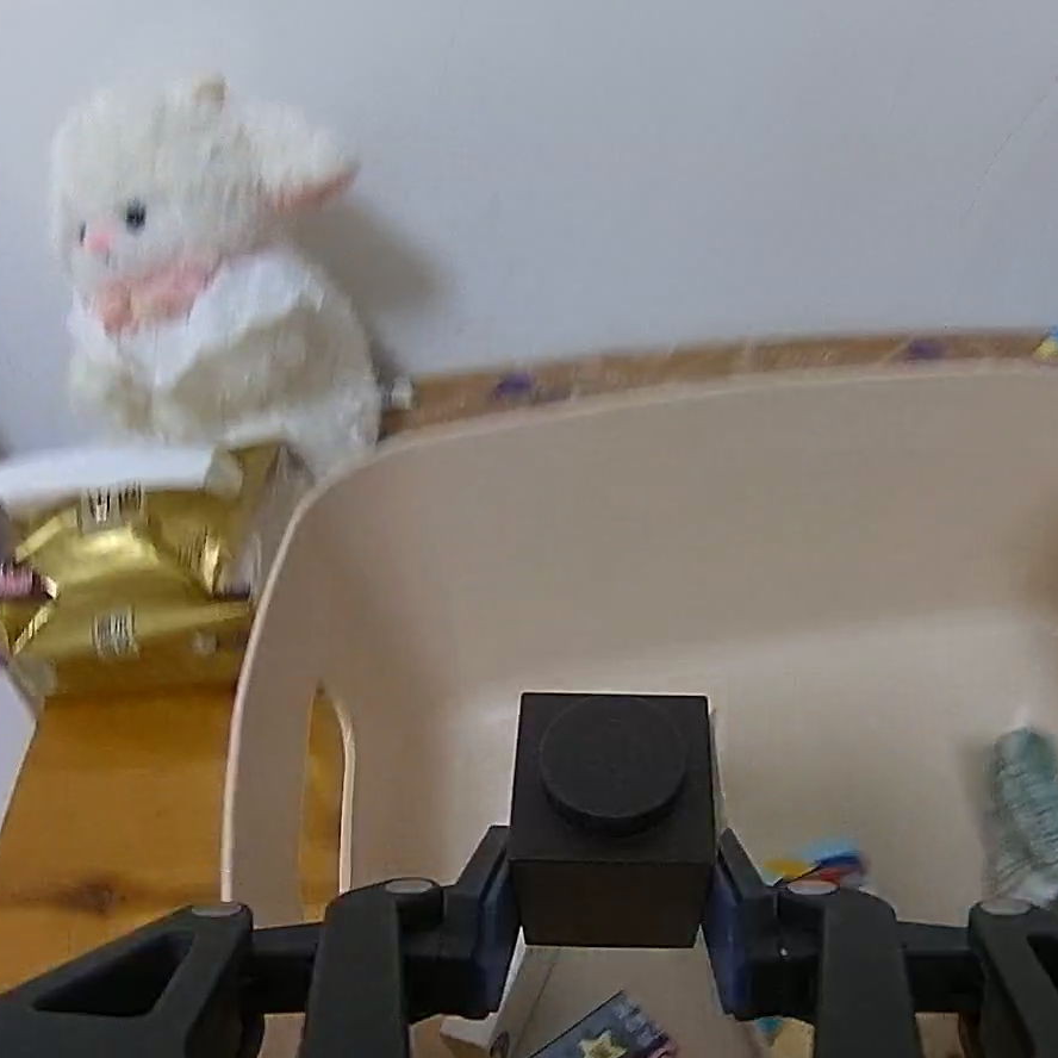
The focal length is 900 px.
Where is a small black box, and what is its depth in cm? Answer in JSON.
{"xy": [614, 790], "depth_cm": 13.2}
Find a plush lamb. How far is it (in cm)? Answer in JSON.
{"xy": [204, 327], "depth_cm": 34.6}
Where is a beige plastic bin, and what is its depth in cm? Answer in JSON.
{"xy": [885, 570], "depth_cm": 31.7}
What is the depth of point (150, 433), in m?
0.380
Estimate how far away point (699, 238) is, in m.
0.482
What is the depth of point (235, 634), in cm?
33.5
